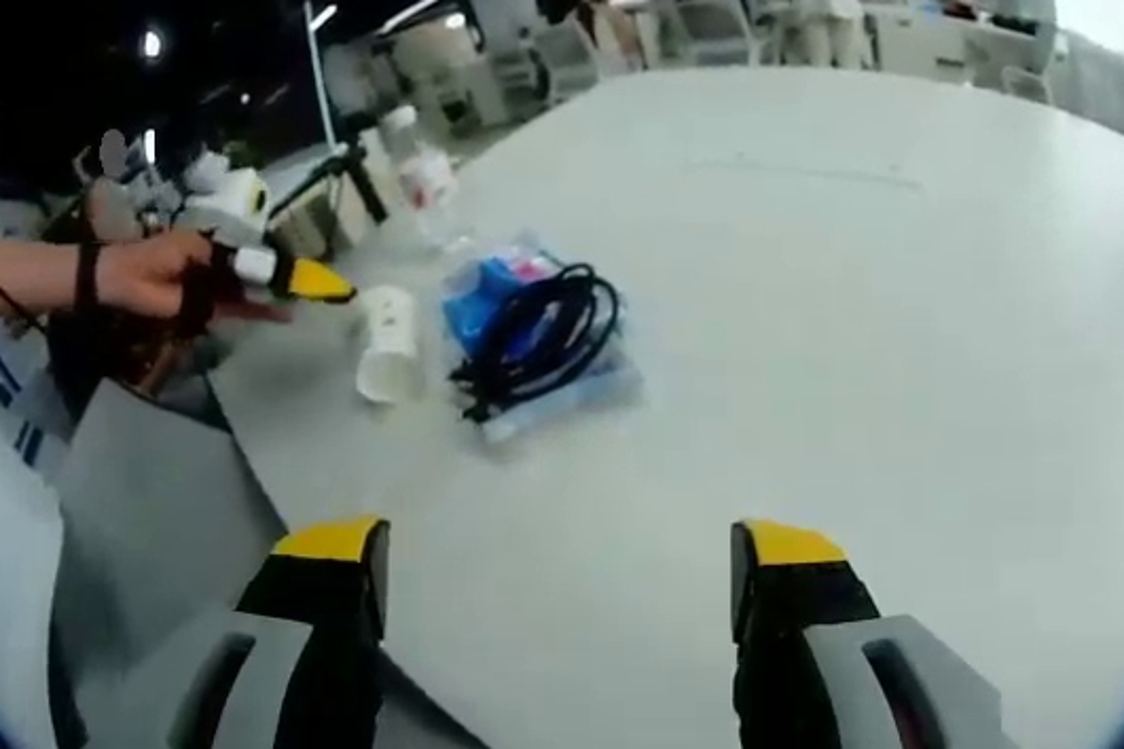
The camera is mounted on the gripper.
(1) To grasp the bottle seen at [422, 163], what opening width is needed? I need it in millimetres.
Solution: 62 millimetres.
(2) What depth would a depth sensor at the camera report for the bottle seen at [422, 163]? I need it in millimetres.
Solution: 454 millimetres.
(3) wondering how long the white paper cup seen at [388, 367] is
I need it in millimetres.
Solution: 95 millimetres.
